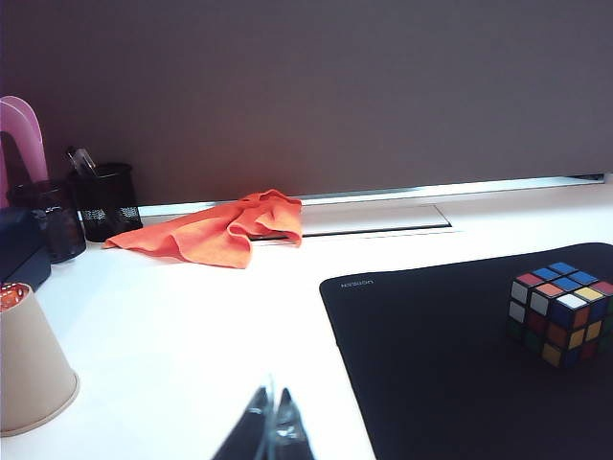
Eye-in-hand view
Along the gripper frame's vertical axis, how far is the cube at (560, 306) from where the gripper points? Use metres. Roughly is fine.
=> Go 0.13 m down.
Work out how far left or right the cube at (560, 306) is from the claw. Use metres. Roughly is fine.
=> It comes to 0.19 m right.
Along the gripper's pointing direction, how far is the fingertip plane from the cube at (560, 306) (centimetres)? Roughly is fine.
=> Still 20 cm.
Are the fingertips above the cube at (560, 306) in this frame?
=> No.
